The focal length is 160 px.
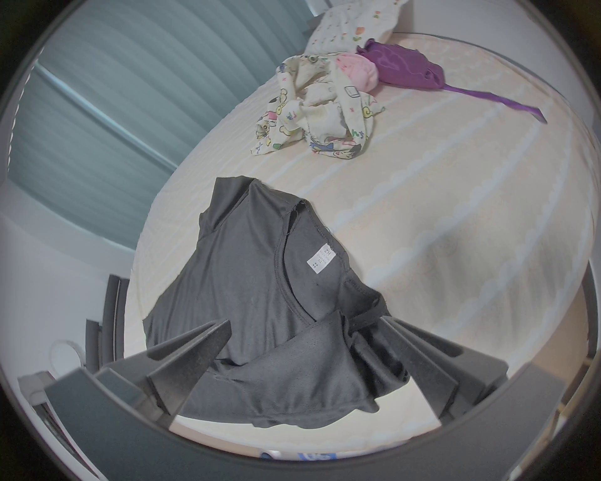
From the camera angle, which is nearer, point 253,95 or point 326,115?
point 326,115

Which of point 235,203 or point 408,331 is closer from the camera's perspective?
point 408,331

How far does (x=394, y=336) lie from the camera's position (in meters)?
0.071

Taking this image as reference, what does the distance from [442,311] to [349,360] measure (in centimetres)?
9.4

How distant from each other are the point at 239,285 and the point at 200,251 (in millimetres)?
145

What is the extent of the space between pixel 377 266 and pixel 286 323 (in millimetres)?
117

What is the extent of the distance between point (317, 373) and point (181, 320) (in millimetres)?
298

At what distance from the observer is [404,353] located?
0.198 ft

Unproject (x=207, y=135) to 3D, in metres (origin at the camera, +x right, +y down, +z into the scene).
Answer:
(-0.624, -0.707, 0.879)

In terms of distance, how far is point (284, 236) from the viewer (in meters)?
0.216

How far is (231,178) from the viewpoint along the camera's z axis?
30.5 cm

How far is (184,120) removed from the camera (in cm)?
97.0

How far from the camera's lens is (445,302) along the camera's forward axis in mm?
108

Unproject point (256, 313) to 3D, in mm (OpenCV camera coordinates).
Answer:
(-56, 94, 194)

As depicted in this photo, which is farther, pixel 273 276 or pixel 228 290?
pixel 228 290

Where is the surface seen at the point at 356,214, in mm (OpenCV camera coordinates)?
(66, -31, 183)

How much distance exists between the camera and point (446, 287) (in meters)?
0.111

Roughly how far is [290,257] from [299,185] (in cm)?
11.5

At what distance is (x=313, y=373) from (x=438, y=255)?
0.164 m

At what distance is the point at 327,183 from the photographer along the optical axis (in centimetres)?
21.9

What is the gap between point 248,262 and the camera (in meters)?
0.231

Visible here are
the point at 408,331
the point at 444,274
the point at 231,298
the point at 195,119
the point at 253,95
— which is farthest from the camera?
the point at 195,119

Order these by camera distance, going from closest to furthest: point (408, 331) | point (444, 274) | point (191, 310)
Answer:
point (408, 331), point (444, 274), point (191, 310)
